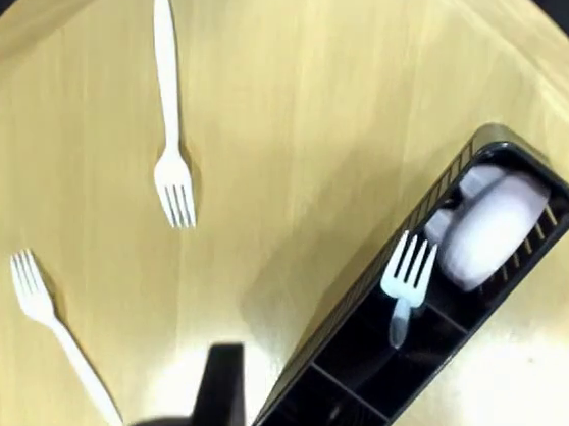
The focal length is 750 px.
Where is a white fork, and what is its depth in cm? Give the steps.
Position in the image: (172, 180)
Opposite edges: (153, 11), (178, 228)
Size in pixels = √((178 - 153)² + (228 - 11)²) = 218 px
Real size ≈ 14.5 cm
Distance = focal length · real size / size in pixels = 750 · 14.5 / 218 = 49.9 cm
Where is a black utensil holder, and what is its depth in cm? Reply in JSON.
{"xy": [350, 382], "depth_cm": 44.6}
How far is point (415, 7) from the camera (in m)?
0.458
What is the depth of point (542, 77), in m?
0.457
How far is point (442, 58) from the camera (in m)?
0.464
